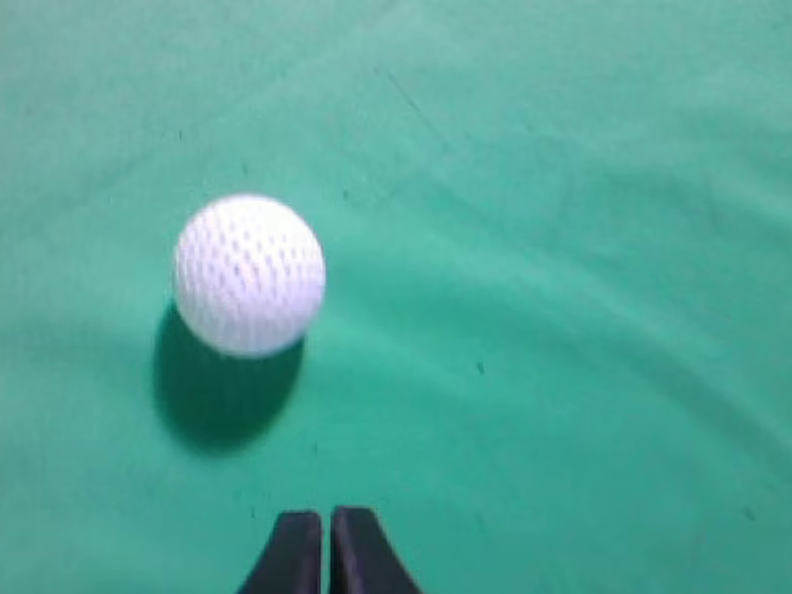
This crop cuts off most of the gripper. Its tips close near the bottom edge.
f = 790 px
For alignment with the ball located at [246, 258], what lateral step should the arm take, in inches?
Close to 0.8 inches to the left.
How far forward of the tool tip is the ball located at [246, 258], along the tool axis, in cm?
About 8.5 centimeters, forward only.
